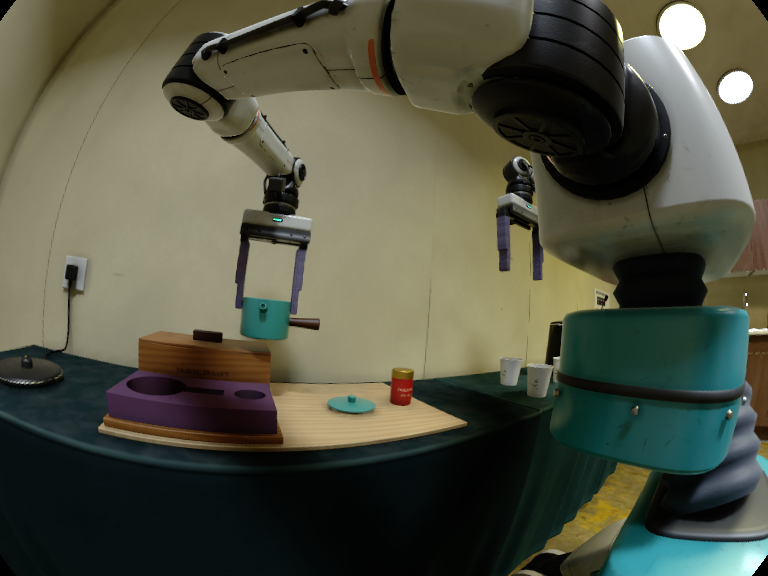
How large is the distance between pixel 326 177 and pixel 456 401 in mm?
691

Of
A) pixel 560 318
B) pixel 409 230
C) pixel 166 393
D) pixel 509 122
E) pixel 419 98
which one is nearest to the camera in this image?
pixel 509 122

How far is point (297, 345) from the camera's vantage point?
706 mm

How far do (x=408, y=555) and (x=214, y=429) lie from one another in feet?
1.306

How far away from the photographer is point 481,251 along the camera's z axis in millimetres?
1045

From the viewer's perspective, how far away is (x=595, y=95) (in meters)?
0.075

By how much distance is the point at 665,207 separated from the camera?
0.347 ft

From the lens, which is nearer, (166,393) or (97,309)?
(166,393)

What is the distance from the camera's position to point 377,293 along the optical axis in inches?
32.45

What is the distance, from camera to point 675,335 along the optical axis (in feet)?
0.362

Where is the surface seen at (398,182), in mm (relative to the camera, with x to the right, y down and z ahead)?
(48, -347, 881)

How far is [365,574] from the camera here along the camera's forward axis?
0.295 meters

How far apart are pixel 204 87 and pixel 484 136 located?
1.258 meters

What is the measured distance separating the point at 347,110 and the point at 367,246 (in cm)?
47.6

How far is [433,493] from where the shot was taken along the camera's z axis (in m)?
0.357

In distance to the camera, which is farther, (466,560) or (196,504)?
(466,560)

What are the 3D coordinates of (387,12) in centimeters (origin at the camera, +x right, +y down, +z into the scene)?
(0.2, -14.0, 9.4)

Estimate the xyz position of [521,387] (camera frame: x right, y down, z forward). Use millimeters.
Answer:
(404, 293, 726)

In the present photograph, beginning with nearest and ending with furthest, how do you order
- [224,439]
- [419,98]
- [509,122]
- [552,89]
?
[552,89]
[509,122]
[419,98]
[224,439]

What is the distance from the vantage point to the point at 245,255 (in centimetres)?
45.2

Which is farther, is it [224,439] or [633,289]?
[224,439]

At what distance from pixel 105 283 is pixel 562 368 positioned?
898mm

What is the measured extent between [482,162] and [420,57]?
3.821 ft
